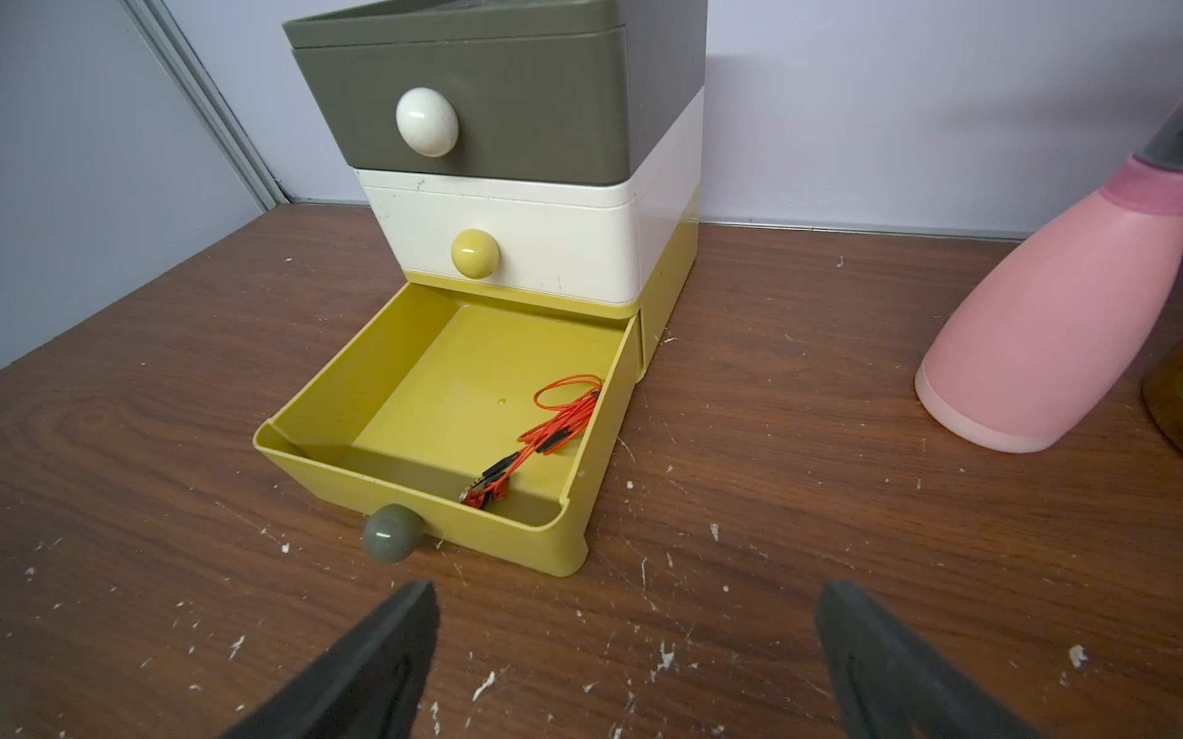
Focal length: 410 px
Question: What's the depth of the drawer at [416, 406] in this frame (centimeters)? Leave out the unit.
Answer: 32.8

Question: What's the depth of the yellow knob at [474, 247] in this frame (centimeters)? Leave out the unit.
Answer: 25.9

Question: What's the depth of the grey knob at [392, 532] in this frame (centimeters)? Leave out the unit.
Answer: 22.2

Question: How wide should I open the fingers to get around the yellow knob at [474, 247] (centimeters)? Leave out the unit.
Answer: 2.9

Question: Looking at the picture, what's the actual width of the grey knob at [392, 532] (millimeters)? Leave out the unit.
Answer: 28

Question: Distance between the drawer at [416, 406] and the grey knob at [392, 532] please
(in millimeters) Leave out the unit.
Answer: 125

